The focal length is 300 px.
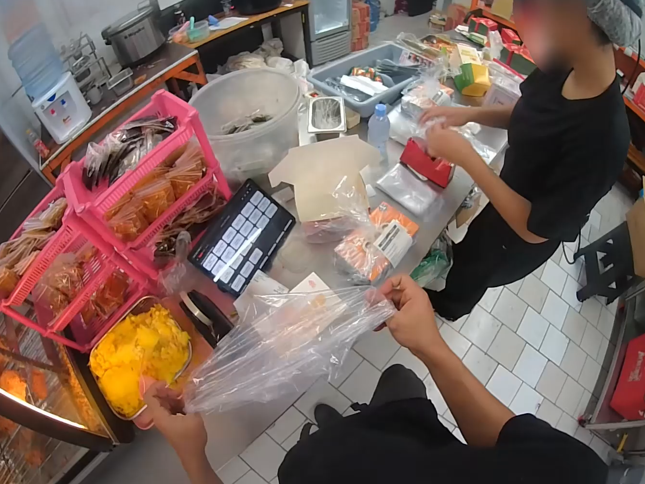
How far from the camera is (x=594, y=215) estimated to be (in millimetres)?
1690

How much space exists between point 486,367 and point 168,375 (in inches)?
56.36

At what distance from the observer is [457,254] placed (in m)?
1.099

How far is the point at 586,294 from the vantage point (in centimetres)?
136.3

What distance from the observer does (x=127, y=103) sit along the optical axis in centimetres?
133.9

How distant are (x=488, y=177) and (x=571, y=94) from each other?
0.863 ft

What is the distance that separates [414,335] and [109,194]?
0.545m

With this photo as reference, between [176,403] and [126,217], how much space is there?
38.1cm

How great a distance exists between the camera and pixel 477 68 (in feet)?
3.168

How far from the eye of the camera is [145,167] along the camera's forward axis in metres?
0.463

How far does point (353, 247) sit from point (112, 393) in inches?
26.58

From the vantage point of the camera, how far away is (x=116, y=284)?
0.649 m

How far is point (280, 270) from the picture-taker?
712mm

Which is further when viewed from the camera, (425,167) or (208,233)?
(425,167)

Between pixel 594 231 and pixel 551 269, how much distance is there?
81.1cm

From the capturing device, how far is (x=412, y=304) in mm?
391

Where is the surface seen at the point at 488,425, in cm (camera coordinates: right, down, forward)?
(24.4, 27.8, 32.9)

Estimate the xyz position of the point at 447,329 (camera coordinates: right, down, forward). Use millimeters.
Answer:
(649, 465, 1416)

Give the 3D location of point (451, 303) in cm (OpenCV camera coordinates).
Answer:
(57.5, 28.1, 122.9)

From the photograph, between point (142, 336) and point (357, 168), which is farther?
point (357, 168)
